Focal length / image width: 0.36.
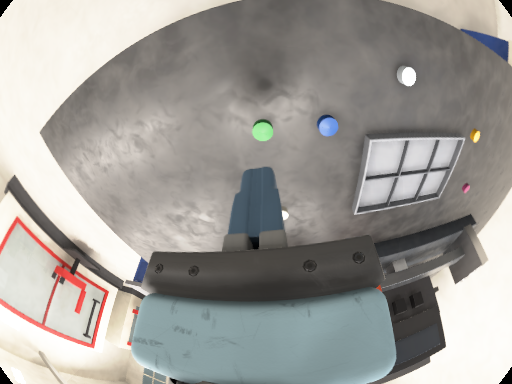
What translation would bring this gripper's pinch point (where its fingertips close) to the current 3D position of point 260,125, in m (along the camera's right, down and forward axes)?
(0.001, -0.079, 0.086)

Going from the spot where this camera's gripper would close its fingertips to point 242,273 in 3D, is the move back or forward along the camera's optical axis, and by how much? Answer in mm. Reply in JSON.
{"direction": "back", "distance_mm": 70}

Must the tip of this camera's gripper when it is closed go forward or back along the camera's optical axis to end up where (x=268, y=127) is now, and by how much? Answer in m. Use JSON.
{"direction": "forward", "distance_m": 0.088}

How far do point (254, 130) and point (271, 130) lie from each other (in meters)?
0.021

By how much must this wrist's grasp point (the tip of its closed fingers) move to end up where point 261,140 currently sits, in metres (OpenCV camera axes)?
(0.002, -0.064, 0.101)

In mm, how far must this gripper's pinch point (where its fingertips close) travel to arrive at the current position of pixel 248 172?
21

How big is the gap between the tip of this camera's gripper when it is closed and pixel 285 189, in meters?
0.180

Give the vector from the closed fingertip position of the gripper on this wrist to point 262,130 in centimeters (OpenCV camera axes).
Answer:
(0.3, -7.3, 8.9)

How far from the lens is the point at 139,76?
6.97 inches

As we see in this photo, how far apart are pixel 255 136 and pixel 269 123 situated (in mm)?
24

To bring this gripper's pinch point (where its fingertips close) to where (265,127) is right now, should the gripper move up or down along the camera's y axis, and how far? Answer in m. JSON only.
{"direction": "up", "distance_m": 0.077}

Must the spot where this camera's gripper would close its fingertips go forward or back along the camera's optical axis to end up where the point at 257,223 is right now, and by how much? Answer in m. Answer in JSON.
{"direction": "back", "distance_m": 0.046}

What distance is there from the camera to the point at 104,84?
6.88 inches

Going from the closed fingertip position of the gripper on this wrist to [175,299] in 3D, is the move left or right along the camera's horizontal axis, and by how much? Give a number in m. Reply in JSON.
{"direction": "left", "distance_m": 0.035}

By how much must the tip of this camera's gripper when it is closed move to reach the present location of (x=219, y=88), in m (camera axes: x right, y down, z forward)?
(-0.048, -0.122, 0.066)

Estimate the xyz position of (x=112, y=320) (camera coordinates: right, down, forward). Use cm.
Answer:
(-488.6, 437.5, 392.7)

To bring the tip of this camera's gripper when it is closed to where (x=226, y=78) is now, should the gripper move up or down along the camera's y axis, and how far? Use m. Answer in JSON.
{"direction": "up", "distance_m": 0.130}

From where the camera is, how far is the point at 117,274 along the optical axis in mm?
3946

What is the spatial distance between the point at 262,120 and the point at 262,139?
24 mm

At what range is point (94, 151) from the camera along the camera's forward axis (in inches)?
9.97
